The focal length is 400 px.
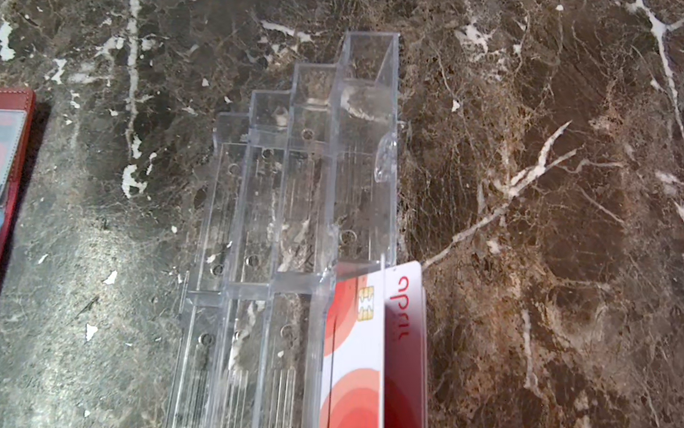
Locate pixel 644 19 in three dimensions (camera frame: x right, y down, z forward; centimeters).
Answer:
(25.5, -15.3, 32.3)

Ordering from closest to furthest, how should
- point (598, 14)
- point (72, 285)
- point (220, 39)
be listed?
point (72, 285) → point (220, 39) → point (598, 14)

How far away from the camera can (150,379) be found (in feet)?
0.724

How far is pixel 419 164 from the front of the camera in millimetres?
269

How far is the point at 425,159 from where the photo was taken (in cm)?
27.1

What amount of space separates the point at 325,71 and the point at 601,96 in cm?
20.9

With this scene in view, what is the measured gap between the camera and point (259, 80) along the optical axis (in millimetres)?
291

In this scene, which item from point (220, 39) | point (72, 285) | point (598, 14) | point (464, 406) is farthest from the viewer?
point (598, 14)

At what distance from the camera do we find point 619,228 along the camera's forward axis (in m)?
0.255

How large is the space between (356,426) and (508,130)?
9.58 inches

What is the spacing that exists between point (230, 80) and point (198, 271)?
0.128 m

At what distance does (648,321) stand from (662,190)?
9.1 cm

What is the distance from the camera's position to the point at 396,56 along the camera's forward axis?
29.3 cm

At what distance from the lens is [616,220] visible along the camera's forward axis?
257 millimetres

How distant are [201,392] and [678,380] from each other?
27.5 centimetres

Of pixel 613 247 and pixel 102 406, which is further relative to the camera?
pixel 613 247

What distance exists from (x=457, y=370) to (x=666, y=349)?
13.2cm

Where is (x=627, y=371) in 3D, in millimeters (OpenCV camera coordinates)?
(170, 87, 223)

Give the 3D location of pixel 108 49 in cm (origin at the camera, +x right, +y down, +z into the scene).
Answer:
(-15.8, -10.5, 29.7)

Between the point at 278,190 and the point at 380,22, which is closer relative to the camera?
the point at 278,190

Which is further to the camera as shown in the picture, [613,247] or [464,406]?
[613,247]

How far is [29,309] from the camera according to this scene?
23.3 centimetres

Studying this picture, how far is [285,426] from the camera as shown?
8.36 inches
